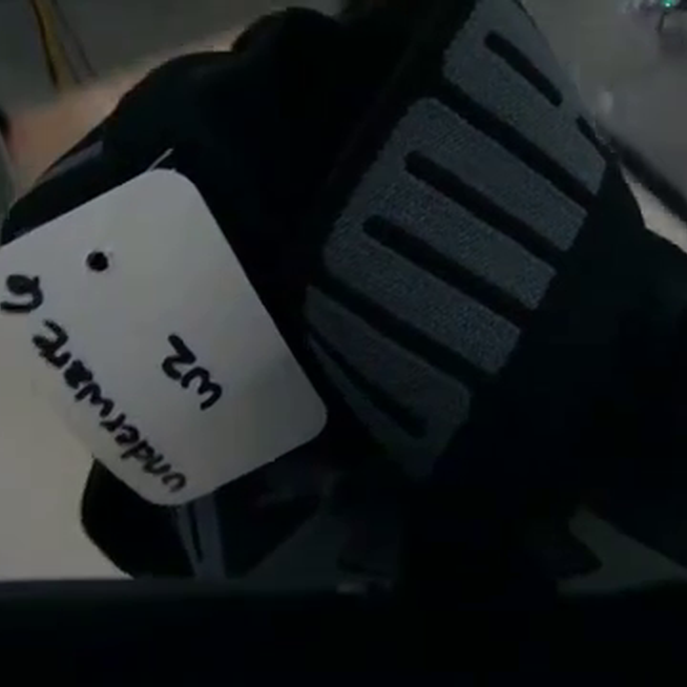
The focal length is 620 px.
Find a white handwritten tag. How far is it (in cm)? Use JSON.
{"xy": [130, 321], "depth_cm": 10.2}
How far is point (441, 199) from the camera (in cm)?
9.6
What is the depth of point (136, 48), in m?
1.957
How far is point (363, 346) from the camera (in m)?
0.099
